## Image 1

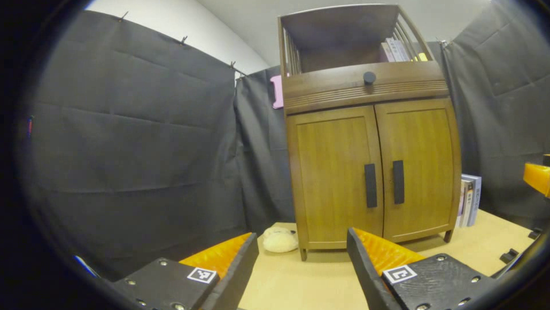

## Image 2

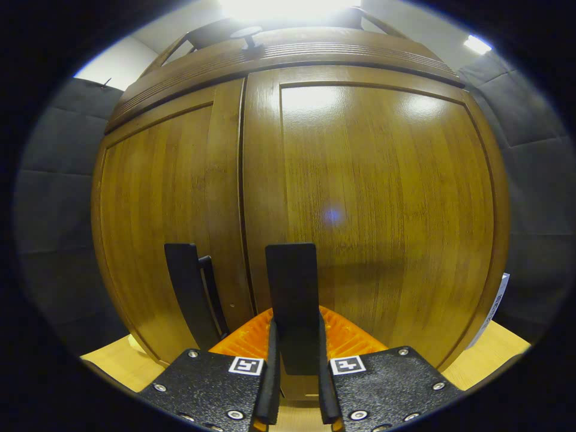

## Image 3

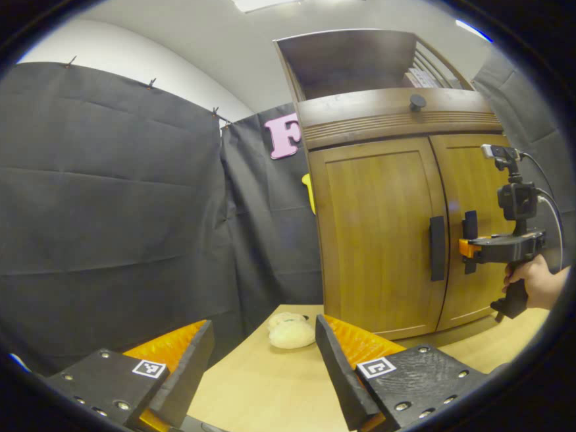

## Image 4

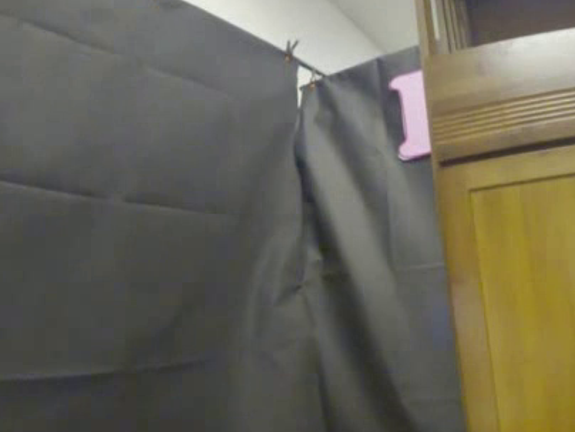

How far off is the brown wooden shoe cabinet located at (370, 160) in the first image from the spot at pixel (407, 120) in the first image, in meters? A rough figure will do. approx 0.19 m
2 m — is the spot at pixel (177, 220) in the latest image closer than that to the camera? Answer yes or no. Yes.
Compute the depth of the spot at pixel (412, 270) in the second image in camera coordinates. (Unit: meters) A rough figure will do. The camera is 0.13 m from the spot at pixel (412, 270) in the second image.
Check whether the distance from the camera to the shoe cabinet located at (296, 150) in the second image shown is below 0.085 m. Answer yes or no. No.
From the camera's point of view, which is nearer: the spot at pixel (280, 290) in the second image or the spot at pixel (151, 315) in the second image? The spot at pixel (280, 290) in the second image, by the look of it.
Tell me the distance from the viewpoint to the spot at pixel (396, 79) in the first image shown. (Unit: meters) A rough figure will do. Roughly 0.46 m from the viewpoint.
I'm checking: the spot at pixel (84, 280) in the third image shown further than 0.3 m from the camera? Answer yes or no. Yes.
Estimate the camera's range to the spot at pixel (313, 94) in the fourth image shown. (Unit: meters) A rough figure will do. Roughly 1.75 m from the viewpoint.
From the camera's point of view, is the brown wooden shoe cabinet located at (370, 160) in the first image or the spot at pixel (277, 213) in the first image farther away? Probably the spot at pixel (277, 213) in the first image.
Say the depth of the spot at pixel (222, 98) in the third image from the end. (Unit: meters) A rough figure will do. Somewhere near 0.15 m.
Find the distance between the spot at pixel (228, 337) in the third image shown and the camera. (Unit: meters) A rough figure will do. It's roughly 1.06 m from the lens.
